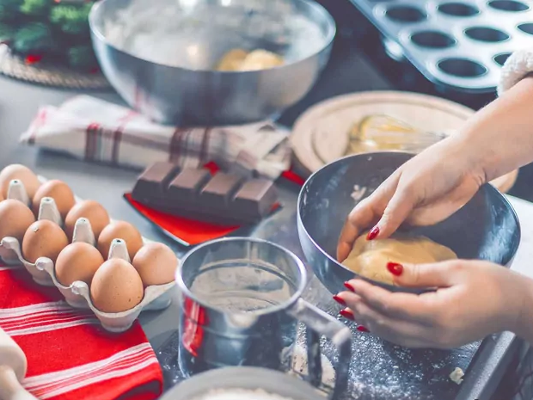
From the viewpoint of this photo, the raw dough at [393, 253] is 105 centimetres away.
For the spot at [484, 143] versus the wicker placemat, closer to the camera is the spot at [484, 143].
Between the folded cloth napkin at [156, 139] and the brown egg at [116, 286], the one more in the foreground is the brown egg.
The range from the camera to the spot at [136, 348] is 102 centimetres.
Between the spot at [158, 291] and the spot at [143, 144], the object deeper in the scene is the spot at [143, 144].
